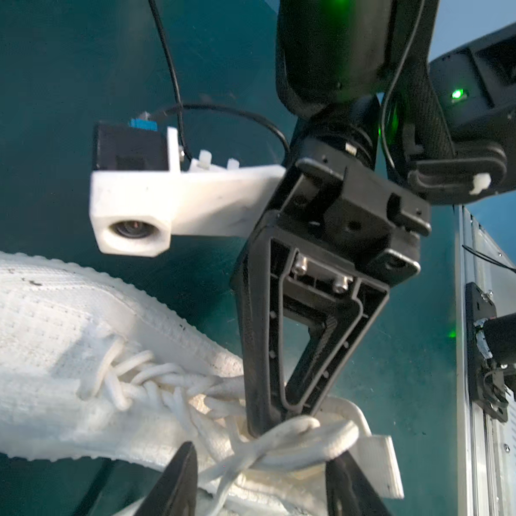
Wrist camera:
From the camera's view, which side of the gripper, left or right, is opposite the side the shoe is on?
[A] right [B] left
[A] right

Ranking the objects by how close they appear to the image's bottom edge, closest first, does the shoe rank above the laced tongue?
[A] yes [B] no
[B] no

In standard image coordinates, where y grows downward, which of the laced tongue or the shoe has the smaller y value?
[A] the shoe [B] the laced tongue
[A] the shoe

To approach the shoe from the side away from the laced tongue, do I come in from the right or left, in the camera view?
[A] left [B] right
[A] left

